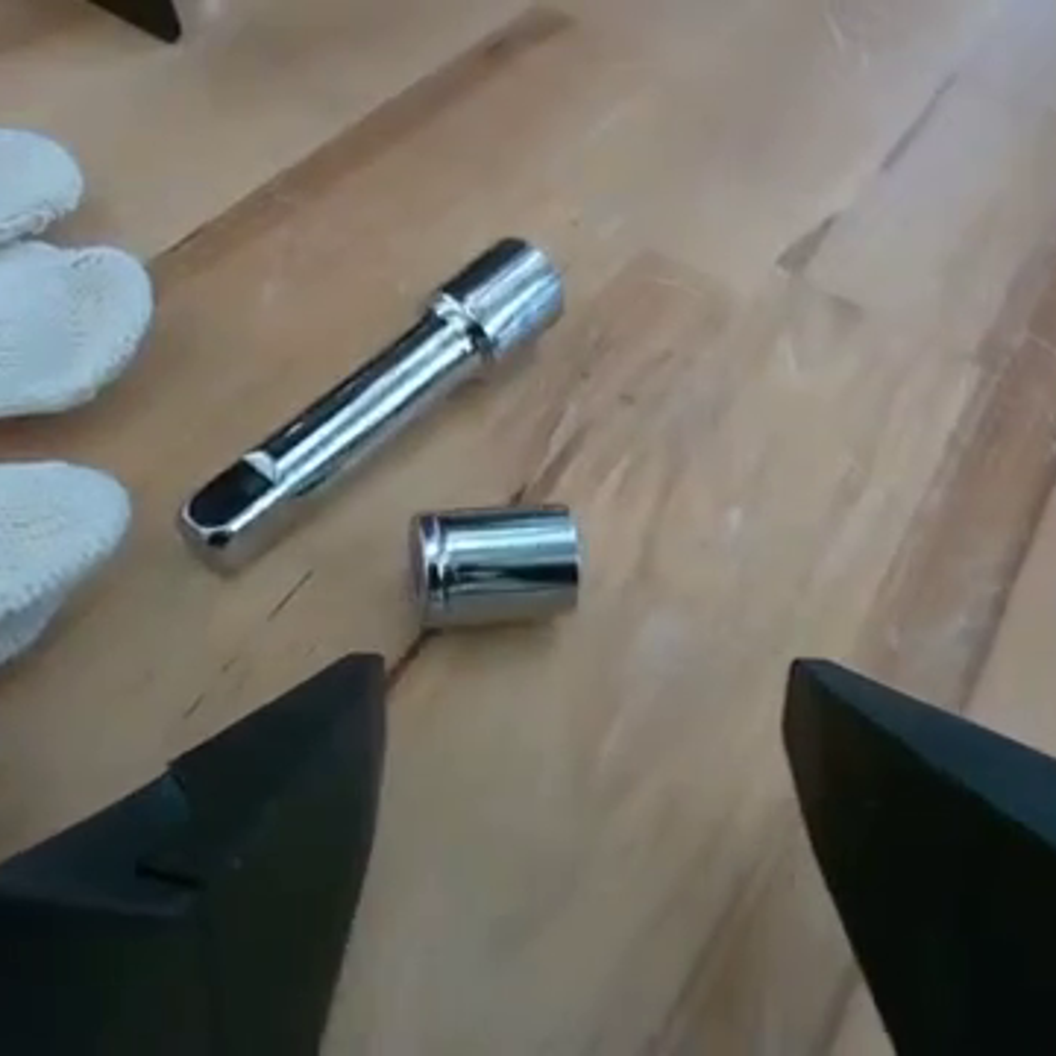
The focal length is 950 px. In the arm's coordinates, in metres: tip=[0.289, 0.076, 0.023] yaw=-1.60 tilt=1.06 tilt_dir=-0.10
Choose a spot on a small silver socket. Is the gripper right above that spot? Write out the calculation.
Small silver socket: pixel (497, 567)
Spot straight below the gripper: (561, 767)
Error right in the image ≈ -0.010 m
Error up in the image ≈ 0.022 m
Image right, in the arm's axes = (cos(yaw), sin(yaw)) = (cos(-1.60), sin(-1.60)) = (-0.029, -1.000)
Image up, in the arm's axes = (-sin(yaw), cos(yaw)) = (1.000, -0.029)
Move = error right * image right + error up * image up = -0.010 * (-0.029, -1.000) + 0.022 * (1.000, -0.029) = (0.022, 0.009) m
Target = tip + move = (0.289, 0.076) + (0.022, 0.009) = (0.311, 0.085) m
Length of the move = sqrt(0.022^2 + 0.009^2) = 0.024 m
Lined up (within 0.02 m)? 0.024 >= 0.02, so no
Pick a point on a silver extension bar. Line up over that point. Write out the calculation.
Silver extension bar: pixel (362, 415)
Spot straight below the gripper: (561, 767)
Error right in the image ≈ -0.030 m
Error up in the image ≈ 0.047 m
Image right, in the arm's axes = (cos(yaw), sin(yaw)) = (cos(-1.60), sin(-1.60)) = (-0.029, -1.000)
Image up, in the arm's axes = (-sin(yaw), cos(yaw)) = (1.000, -0.029)
Move = error right * image right + error up * image up = -0.030 * (-0.029, -1.000) + 0.047 * (1.000, -0.029) = (0.048, 0.029) m
Target = tip + move = (0.289, 0.076) + (0.048, 0.029) = (0.337, 0.105) m
Length of the move = sqrt(0.048^2 + 0.029^2) = 0.056 m
Lined up before the move (within 0.02 m)? 0.056 >= 0.02, so no
